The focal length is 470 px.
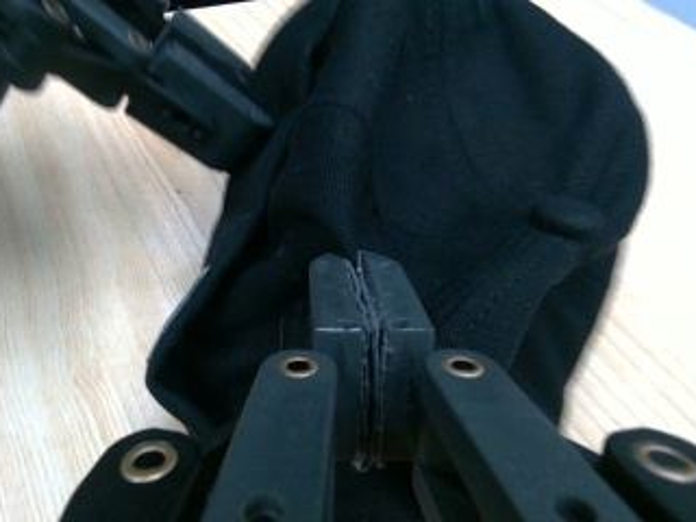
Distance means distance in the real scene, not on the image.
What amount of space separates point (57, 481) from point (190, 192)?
0.129 m

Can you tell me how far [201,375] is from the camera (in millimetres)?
133

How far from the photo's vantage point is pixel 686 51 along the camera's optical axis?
16.22 inches

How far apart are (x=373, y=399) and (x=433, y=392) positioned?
1.7 centimetres

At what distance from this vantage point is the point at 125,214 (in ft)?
0.662

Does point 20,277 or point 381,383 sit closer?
point 381,383

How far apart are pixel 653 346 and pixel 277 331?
173mm

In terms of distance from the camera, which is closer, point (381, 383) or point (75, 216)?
point (381, 383)

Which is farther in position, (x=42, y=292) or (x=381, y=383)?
(x=42, y=292)

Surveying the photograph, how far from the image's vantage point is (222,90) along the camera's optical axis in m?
0.128

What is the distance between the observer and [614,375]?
19.8 cm

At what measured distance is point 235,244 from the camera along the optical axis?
119mm

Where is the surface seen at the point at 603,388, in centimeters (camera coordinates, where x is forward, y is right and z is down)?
(19.4, 10.0, 5.0)

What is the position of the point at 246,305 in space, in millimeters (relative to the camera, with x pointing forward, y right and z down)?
(122, -26, 12)

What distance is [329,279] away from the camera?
95 millimetres

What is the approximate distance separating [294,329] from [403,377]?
42 millimetres

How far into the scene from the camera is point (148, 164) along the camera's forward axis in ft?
0.733
